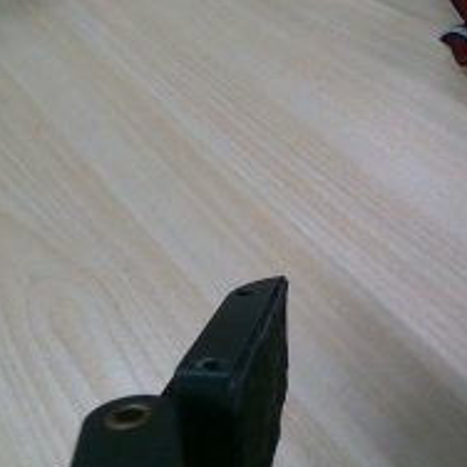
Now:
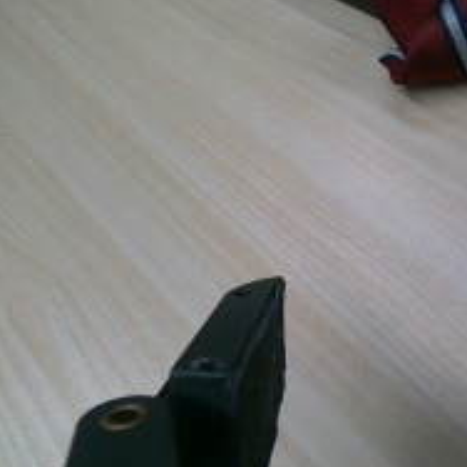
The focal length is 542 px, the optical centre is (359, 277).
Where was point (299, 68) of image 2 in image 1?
[350, 48]
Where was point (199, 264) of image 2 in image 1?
[249, 267]
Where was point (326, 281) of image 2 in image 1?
[388, 288]
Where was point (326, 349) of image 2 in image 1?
[391, 364]
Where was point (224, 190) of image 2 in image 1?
[273, 185]
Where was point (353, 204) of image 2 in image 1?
[416, 202]
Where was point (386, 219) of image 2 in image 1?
[453, 219]
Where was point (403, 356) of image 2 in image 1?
out of view
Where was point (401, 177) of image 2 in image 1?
out of view
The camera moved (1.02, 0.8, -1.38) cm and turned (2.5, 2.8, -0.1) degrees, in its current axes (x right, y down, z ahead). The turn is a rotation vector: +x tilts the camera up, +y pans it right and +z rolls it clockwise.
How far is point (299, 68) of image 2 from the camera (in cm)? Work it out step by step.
Match in image 1: (350, 48)
Lens distortion: small
With the camera's turn undone = (350, 48) rotated by (-2.5, -2.8, 0.1) degrees = (324, 75)
Disparity in x = 324 − 299 = 25 px
Pixels from centre = 324 − 359 = -35 px
Depth = (focal length × move right − pixels from centre × move ahead) ÷ disparity = (542 × 1.02 − (-35) × (-1.38)) ÷ 25 = (552.84 − 48.3) ÷ 25 = 504.54 ÷ 25 = 20.2 cm
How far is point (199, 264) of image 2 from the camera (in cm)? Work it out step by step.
Match in image 1: (249, 267)
Lens distortion: small
With the camera's turn undone = (249, 267) rotated by (-2.5, -2.8, 0.1) degrees = (221, 290)
Disparity in y = 290 − 264 = 26 px
Pixels from centre = 290 − 277 = 13 px
Depth = (focal length × move down − pixels from centre × move ahead) ÷ disparity = (542 × 0.8 − 13 × (-1.38)) ÷ 26 = (433.6 − (-17.94)) ÷ 26 = 451.54 ÷ 26 = 17.4 cm
